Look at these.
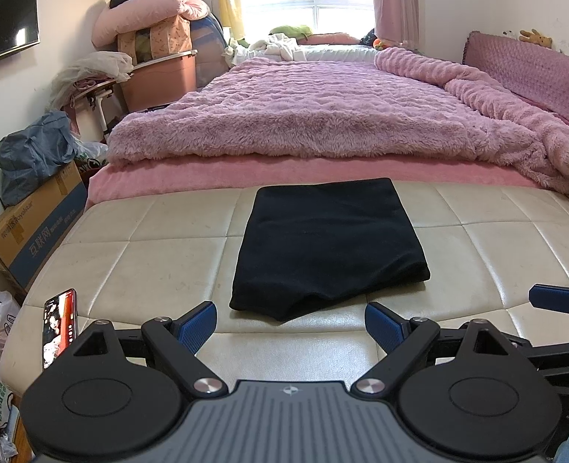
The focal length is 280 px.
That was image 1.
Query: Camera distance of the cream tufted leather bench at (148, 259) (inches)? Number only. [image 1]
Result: 15.7
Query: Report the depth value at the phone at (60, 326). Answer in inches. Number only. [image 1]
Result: 11.2
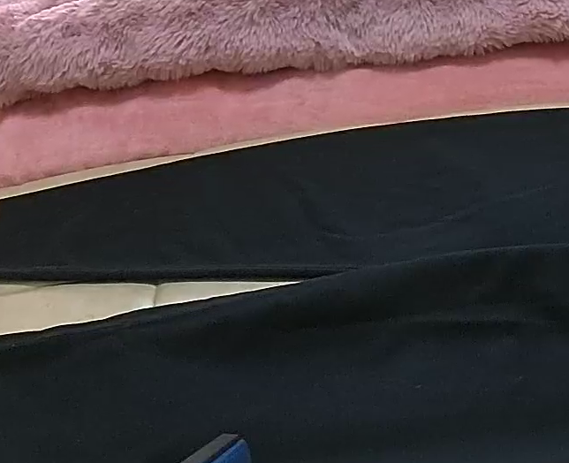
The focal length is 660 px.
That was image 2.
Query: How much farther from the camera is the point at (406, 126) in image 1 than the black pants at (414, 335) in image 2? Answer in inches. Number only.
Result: 6.7
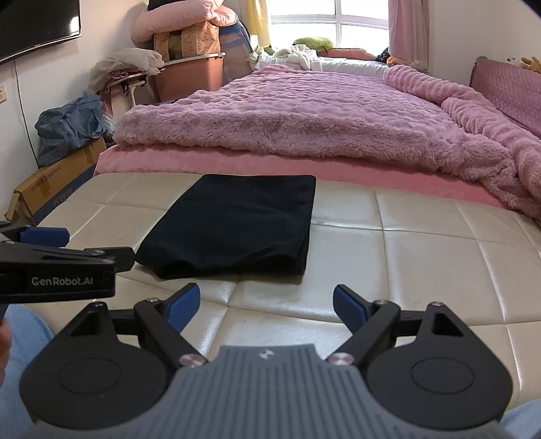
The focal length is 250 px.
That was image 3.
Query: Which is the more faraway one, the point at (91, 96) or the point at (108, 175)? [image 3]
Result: point at (91, 96)
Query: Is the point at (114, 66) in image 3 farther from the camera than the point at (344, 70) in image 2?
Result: yes
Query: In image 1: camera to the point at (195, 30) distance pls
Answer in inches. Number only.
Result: 64.7
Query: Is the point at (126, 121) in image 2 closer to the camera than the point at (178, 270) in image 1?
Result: no
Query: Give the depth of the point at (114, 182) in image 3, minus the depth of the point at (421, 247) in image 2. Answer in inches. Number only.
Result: 6.7
